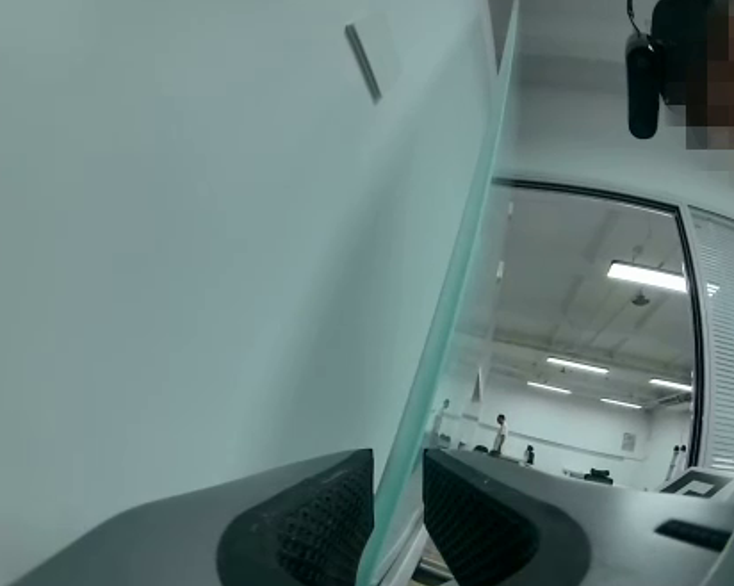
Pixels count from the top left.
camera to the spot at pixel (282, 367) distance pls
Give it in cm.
20.1 cm

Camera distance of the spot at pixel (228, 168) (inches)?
5.7 in

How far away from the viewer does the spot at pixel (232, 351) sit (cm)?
16.4 cm

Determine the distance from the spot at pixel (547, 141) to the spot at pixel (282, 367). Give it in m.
1.683 m

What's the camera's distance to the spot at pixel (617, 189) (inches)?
38.1 in

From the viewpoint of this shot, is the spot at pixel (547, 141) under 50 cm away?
No

